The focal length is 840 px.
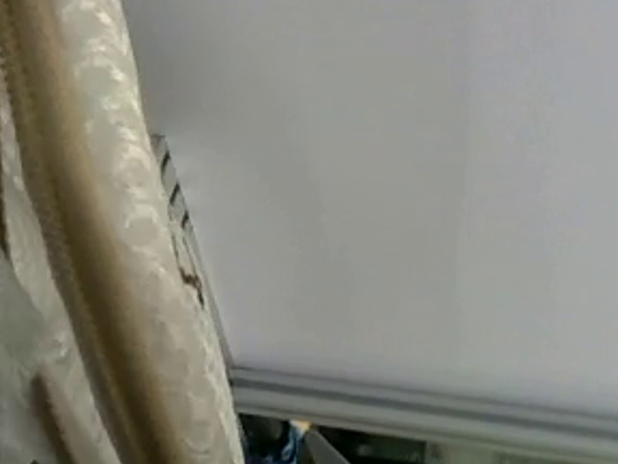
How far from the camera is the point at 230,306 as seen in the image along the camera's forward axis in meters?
0.67

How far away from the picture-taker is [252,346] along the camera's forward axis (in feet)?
2.36

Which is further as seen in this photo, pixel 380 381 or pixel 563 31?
pixel 380 381

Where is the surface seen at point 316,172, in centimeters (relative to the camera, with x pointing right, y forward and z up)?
(0.3, 53.8, 3.6)

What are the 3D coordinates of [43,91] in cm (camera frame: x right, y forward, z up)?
(-3.4, 10.6, 1.8)

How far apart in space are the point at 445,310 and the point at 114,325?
53.3 cm

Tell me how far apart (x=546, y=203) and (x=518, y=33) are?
0.12 m

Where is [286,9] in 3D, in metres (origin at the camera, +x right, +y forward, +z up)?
(-0.013, 0.446, 0.112)

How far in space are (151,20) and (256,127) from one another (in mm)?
91

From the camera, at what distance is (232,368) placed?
742 millimetres

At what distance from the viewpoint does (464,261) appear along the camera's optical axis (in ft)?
1.90

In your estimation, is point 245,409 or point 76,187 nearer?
point 76,187

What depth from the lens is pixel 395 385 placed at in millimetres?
724

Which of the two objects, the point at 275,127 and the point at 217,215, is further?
the point at 217,215

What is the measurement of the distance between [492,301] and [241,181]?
19.7 cm

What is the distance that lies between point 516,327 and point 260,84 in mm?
270

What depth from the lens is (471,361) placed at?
67.5 centimetres

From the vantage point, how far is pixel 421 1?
431 mm

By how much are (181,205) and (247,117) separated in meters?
0.10

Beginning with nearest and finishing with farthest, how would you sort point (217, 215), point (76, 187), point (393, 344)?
point (76, 187) → point (217, 215) → point (393, 344)

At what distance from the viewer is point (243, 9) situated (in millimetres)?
449

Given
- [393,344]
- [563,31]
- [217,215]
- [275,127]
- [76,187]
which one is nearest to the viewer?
[76,187]

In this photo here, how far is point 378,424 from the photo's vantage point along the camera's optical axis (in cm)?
72.1
